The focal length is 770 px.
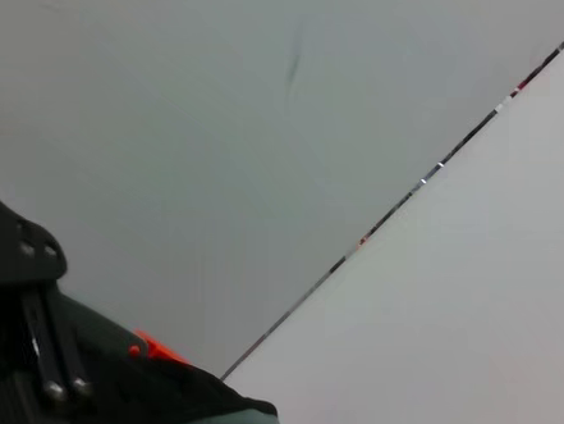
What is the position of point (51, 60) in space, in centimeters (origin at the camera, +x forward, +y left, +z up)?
(58.9, 17.7, 11.6)

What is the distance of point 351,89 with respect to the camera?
65.7cm

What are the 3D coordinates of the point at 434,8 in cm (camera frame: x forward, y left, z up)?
(64.4, -12.5, 16.8)

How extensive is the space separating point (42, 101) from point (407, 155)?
31.6cm

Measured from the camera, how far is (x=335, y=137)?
67.3 centimetres

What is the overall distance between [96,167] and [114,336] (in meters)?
0.147

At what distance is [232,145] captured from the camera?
65.4cm

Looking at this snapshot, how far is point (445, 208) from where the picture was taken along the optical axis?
0.672 meters

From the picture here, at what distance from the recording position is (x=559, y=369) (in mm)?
511

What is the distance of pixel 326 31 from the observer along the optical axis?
24.83 inches

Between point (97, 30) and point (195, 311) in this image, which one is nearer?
point (97, 30)

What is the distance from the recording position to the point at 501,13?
659 mm

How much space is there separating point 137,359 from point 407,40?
339 mm

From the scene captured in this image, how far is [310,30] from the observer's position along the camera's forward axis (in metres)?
0.627

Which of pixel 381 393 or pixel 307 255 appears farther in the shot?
pixel 307 255

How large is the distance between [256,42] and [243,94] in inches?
1.70

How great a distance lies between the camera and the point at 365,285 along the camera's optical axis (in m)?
0.688

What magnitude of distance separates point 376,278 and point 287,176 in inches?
4.69

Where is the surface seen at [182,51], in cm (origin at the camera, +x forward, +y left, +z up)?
(61.0, 7.9, 12.7)

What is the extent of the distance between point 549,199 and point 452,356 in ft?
0.464
